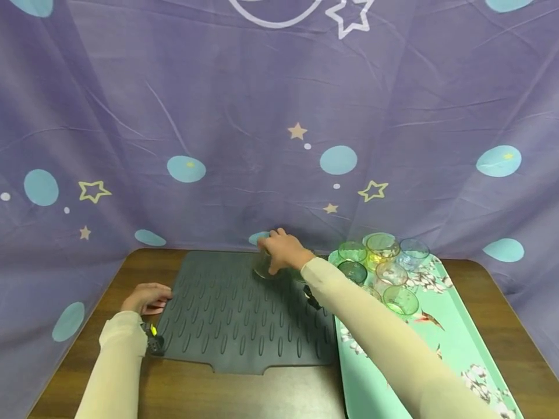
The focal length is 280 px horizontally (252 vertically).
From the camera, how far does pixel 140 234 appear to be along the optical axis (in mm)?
741

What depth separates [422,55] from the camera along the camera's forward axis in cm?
39.9

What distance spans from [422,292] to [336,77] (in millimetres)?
596

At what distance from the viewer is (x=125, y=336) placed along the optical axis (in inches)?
17.68

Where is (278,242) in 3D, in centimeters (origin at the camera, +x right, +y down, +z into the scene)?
(-0.3, 7.9, 59.0)

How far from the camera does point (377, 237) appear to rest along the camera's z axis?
0.747 meters

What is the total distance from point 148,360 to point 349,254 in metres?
0.542

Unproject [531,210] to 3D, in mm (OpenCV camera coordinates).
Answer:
(542, 2, 591)

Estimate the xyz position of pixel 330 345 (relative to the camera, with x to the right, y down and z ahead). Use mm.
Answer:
(109, 321, 588)

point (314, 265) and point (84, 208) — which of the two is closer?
point (314, 265)

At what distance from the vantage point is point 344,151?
0.534 meters

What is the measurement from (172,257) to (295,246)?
1.399 ft

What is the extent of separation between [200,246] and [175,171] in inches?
12.80

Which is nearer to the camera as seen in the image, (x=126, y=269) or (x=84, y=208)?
(x=84, y=208)

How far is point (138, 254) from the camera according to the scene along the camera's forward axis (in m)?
0.791

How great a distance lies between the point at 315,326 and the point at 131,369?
0.370 m

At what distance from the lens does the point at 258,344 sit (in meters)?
0.599

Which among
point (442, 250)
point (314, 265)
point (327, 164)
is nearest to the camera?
point (314, 265)

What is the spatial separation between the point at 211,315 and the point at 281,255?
0.251m

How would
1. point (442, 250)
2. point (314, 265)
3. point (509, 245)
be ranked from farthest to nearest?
point (442, 250)
point (509, 245)
point (314, 265)

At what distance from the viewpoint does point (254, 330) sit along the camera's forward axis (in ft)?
2.041

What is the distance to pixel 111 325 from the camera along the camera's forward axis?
476 millimetres

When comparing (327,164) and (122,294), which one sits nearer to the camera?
(327,164)
